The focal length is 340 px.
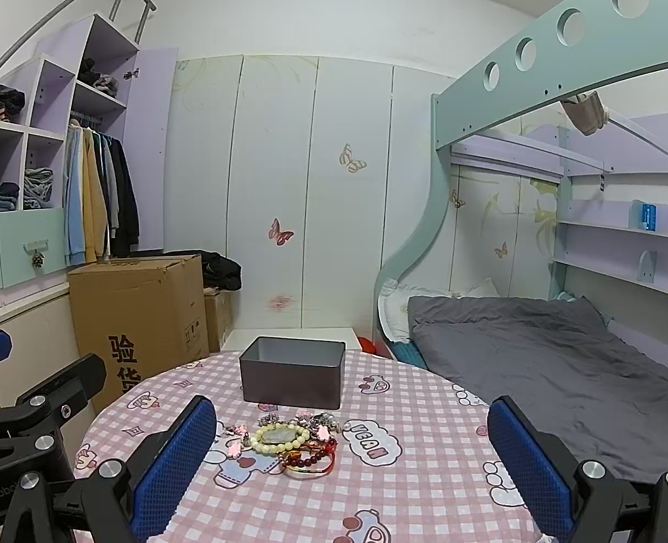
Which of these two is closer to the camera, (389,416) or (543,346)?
(389,416)

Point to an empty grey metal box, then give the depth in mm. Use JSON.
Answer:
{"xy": [293, 370], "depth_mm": 432}

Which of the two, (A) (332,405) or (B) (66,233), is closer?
(A) (332,405)

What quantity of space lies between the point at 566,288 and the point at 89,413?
2.58 meters

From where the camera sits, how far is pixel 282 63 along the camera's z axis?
1.51m

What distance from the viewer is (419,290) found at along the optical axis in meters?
1.72

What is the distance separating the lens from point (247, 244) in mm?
1647

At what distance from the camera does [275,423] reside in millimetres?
388

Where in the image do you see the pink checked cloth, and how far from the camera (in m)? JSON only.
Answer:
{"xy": [330, 517], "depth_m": 0.245}

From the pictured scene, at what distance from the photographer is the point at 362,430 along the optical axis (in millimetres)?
387

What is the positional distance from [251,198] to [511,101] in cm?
122.6

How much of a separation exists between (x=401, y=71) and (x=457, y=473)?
1834 mm

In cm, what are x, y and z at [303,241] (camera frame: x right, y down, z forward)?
(-15.0, -15.0, 167.1)

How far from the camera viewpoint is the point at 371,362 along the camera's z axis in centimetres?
59.4

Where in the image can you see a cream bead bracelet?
(279,437)

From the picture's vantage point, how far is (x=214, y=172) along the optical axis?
1573 mm

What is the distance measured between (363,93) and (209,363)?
1.53 metres

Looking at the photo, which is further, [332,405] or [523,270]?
[523,270]

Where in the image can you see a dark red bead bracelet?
[311,459]

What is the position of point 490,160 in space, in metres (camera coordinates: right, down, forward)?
(0.841, -0.625, 1.642)

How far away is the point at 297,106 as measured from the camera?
155.8 centimetres

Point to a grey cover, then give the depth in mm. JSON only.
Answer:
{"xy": [597, 375], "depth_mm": 832}

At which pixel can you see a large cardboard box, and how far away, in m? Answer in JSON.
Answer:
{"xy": [133, 312], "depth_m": 0.939}
